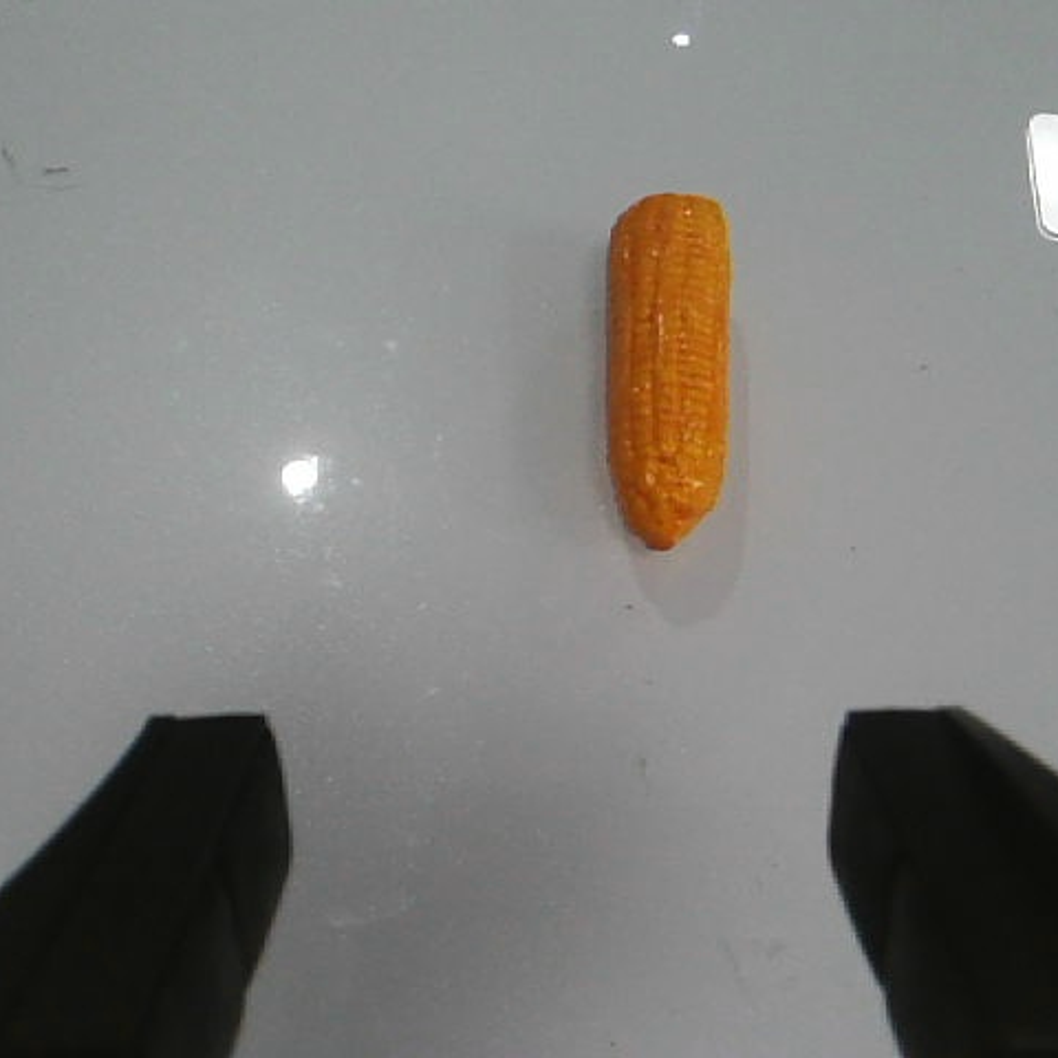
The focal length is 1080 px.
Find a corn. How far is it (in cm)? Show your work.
Location: (668, 254)
Opposite edges: (609, 371), (726, 371)
Span in pixels = 726 - 609 = 117 px
Actual span ≈ 3.8 cm
Depth = focal length * actual span / span in pixels = 1080 * 3.8 / 117 = 35.1 cm
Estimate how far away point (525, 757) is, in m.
0.327
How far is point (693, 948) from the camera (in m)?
0.302
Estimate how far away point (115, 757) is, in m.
0.323
